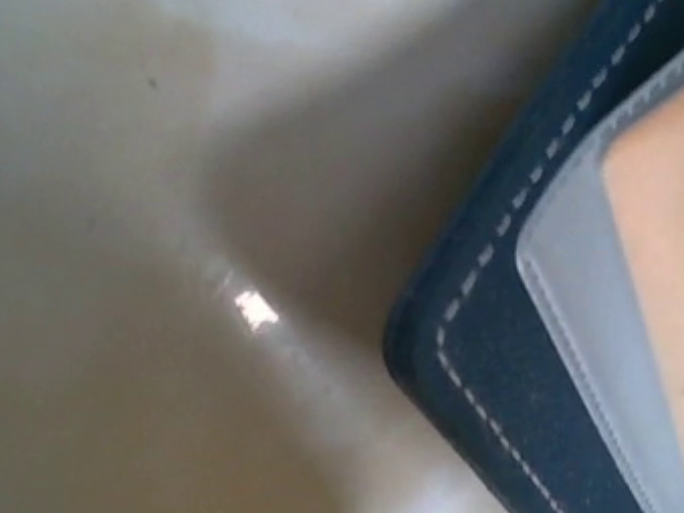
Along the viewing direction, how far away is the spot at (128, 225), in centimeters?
6.4 centimeters
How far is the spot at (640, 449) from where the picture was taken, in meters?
0.088 meters
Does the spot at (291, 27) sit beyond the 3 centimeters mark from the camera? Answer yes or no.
Yes
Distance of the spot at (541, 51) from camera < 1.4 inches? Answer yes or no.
No
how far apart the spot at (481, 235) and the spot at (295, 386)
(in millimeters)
26 millimeters
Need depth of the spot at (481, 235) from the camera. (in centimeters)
6.5 centimeters
